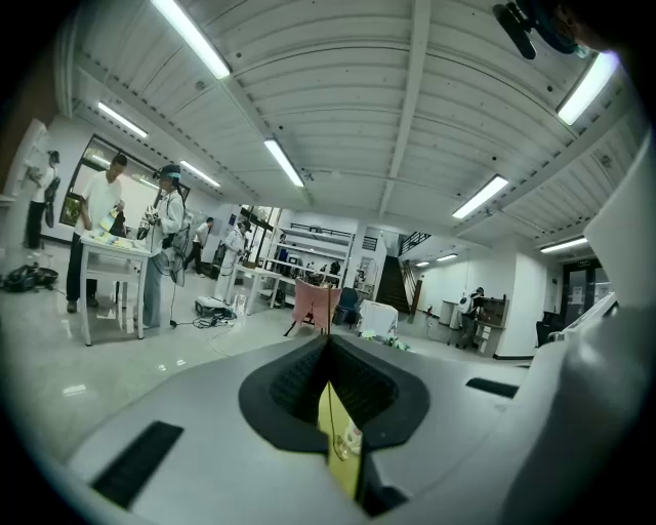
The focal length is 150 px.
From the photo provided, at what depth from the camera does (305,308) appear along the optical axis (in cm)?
203.6

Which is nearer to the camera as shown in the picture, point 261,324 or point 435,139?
point 435,139

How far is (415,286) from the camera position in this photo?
4.29 meters

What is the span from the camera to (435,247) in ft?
14.46

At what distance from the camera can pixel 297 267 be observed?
3.79 metres

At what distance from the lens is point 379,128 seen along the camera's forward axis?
1652 mm

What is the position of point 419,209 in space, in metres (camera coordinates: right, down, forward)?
(2.241, -1.228, 3.332)

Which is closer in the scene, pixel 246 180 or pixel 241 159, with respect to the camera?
pixel 241 159

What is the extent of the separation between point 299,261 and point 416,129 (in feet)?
11.44

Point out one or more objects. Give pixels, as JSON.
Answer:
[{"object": "spoon bowl", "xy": [346, 438]}]

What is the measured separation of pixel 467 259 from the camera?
13.306ft

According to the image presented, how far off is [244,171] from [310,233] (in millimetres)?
2324

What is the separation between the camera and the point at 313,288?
200.4 centimetres

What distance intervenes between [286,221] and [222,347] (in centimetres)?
438.9

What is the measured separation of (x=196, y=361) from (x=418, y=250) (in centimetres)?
558.0

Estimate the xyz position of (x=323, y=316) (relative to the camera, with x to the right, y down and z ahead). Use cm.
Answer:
(-4.4, 76.7, 206.9)

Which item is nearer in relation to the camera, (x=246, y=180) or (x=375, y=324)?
(x=375, y=324)

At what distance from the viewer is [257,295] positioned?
3952 millimetres
